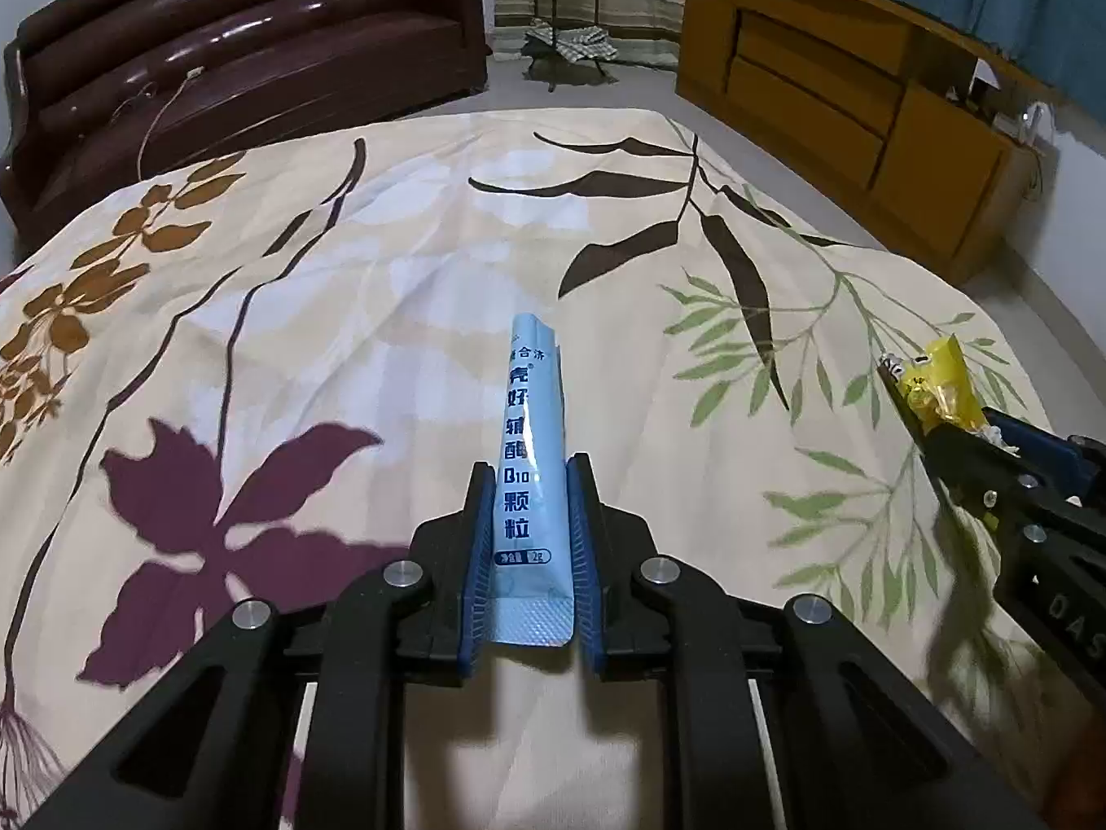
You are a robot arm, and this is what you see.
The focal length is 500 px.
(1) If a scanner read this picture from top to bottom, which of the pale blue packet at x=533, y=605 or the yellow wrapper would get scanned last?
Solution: the pale blue packet
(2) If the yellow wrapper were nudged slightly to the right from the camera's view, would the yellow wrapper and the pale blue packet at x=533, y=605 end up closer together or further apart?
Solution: further apart
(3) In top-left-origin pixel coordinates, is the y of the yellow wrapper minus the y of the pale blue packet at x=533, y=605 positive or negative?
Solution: negative
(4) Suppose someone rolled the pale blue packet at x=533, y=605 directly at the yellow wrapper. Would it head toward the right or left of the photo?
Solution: right
